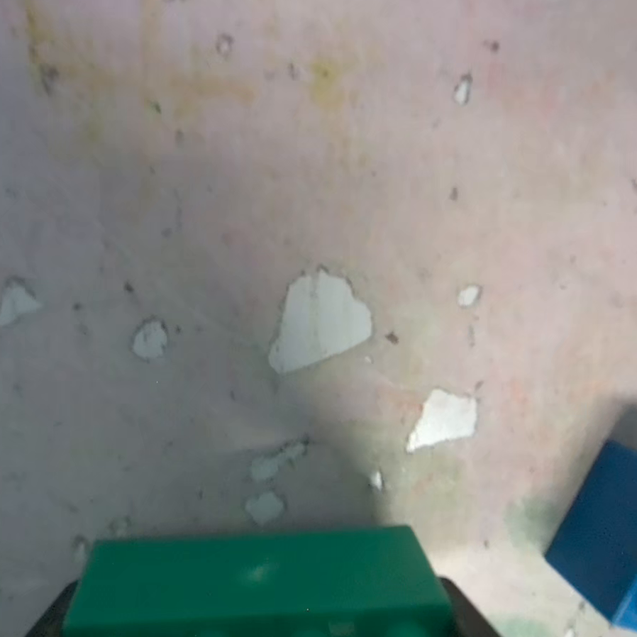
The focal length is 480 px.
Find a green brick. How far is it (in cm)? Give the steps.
Location: (305, 619)
Edge pixels: (63, 630), (451, 615)
Apparent span = sqrt((451 - 63)^2 + (630 - 615)^2) = 388 px
True span: about 6.3 cm
Distance from the camera = focal length * true span / apparent span = 480 * 6.3 / 388 = 7.8 cm
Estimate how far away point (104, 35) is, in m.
0.072
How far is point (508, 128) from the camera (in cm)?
8.7
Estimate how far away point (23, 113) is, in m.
0.073
